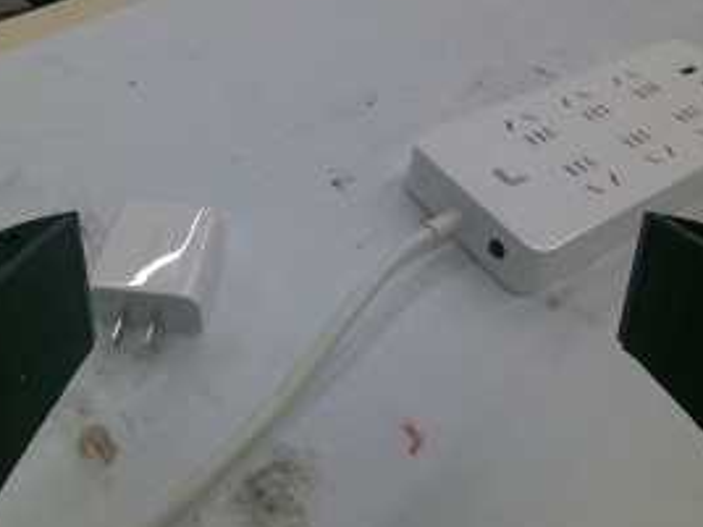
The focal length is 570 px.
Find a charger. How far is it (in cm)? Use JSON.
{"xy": [161, 266], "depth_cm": 22.5}
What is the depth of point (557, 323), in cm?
24.2
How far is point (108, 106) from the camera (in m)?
0.34
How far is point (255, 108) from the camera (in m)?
0.34
